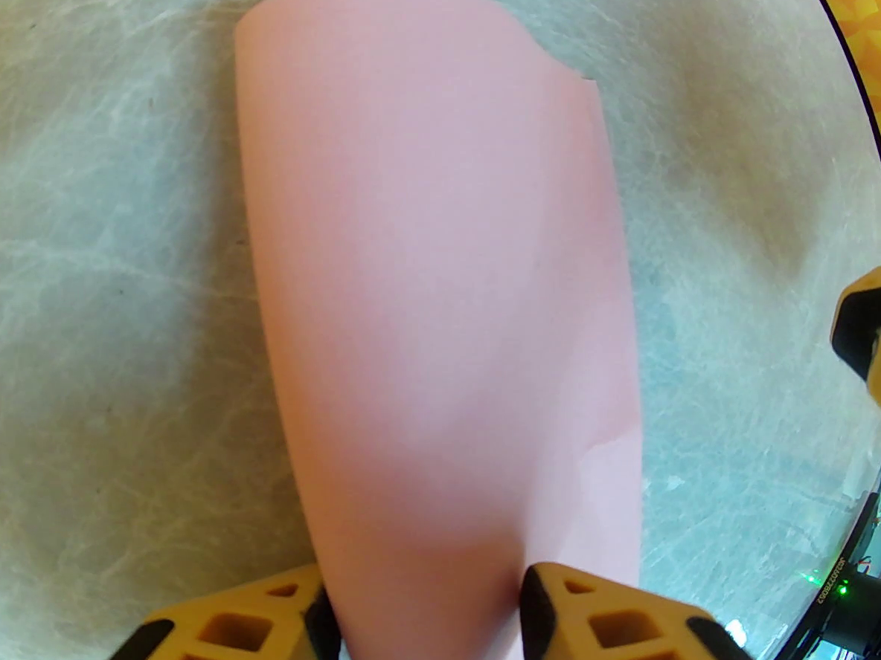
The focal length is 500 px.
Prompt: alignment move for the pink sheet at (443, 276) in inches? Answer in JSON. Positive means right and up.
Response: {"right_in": 0.4, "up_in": 1.9}

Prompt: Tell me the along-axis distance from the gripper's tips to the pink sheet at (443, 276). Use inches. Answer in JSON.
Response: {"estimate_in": 1.0}

